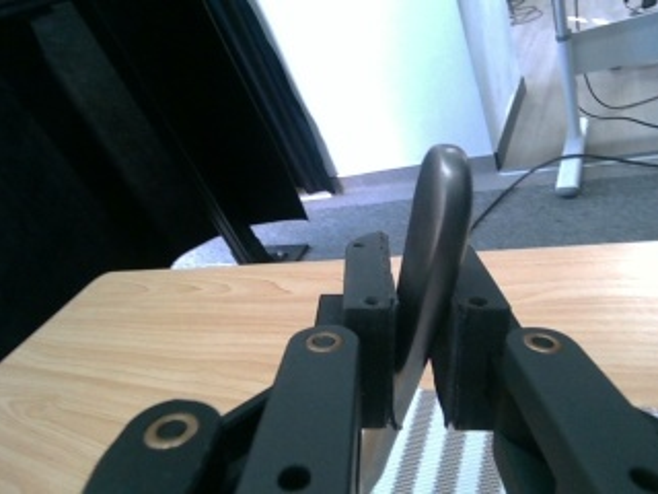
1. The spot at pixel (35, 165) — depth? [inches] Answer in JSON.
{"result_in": 50.5}
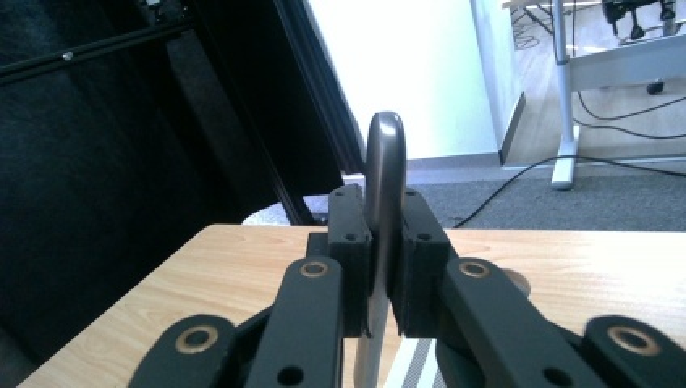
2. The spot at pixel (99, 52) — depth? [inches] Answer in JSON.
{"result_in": 43.5}
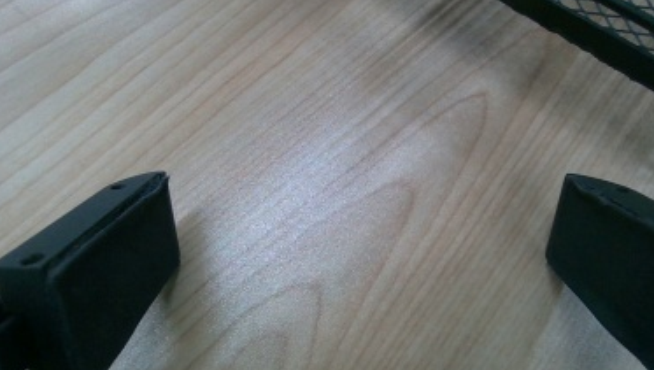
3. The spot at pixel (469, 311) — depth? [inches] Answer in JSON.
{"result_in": 4.0}
